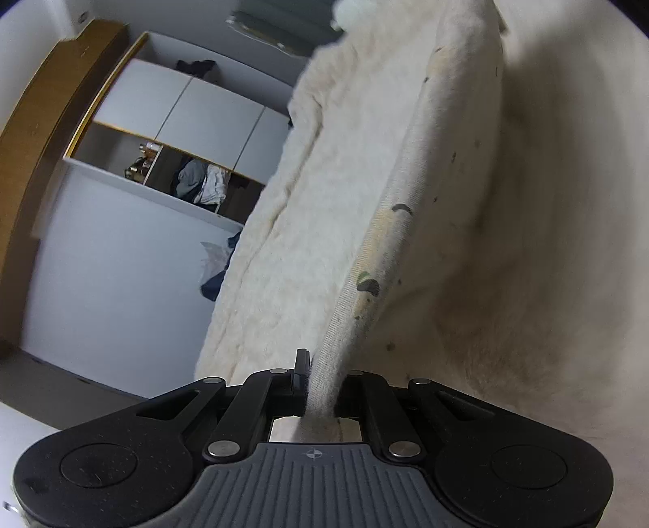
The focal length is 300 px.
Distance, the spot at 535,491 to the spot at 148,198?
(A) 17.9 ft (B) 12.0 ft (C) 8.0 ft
C
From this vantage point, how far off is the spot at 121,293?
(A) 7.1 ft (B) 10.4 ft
A
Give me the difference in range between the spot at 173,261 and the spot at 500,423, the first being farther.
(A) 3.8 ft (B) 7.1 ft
B
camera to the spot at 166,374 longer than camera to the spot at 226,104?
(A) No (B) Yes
B
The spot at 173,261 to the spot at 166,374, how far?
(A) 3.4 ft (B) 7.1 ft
A
